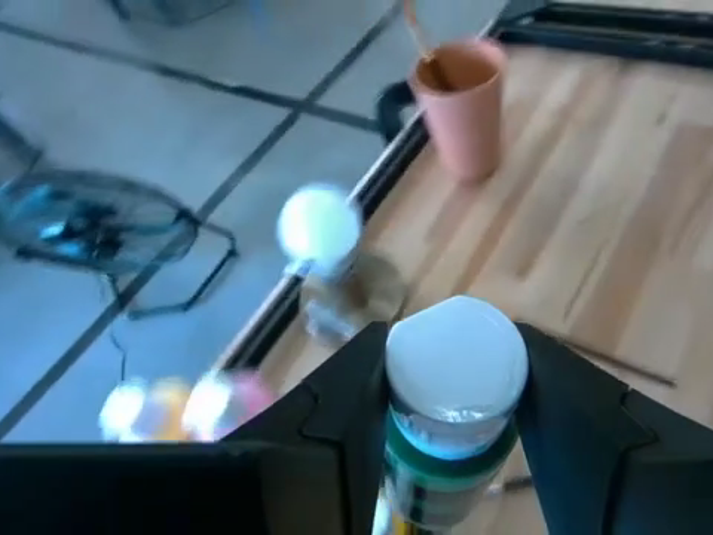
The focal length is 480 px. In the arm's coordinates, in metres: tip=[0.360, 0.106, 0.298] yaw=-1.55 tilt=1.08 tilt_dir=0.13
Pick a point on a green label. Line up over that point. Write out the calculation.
Green label: at (452, 467)
Going straight down, the gripper lands at: (451, 355)
Error right in the picture ~ -0.001 m
Error up in the picture ~ -0.024 m
Picture right, in the arm's axes = (cos(yaw), sin(yaw)) = (cos(-1.55), sin(-1.55)) = (0.021, -1.000)
Picture up, in the arm's axes = (-sin(yaw), cos(yaw)) = (1.000, 0.021)
Move = error right * picture right + error up * picture up = -0.001 * (0.021, -1.000) + (-0.024) * (1.000, 0.021) = (-0.024, 0.000) m
Goal = tip + move = (0.360, 0.106) + (-0.024, 0.000) = (0.336, 0.106) m
Length of the move = sqrt((-0.024)**2 + 0.000**2) = 0.024 m
Lined up already (within 0.02 m)? 0.024 >= 0.02, so no
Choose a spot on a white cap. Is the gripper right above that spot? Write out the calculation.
White cap: at (441, 437)
Going straight down, the gripper lands at: (451, 355)
Error right in the picture ~ -0.001 m
Error up in the picture ~ -0.023 m
Picture right, in the arm's axes = (cos(yaw), sin(yaw)) = (cos(-1.55), sin(-1.55)) = (0.021, -1.000)
Picture up, in the arm's axes = (-sin(yaw), cos(yaw)) = (1.000, 0.021)
Move = error right * picture right + error up * picture up = -0.001 * (0.021, -1.000) + (-0.023) * (1.000, 0.021) = (-0.023, 0.001) m
Goal = tip + move = (0.360, 0.106) + (-0.023, 0.001) = (0.337, 0.107) m
Length of the move = sqrt((-0.023)**2 + 0.001**2) = 0.023 m
Lined up (within 0.02 m)? 0.023 >= 0.02, so no
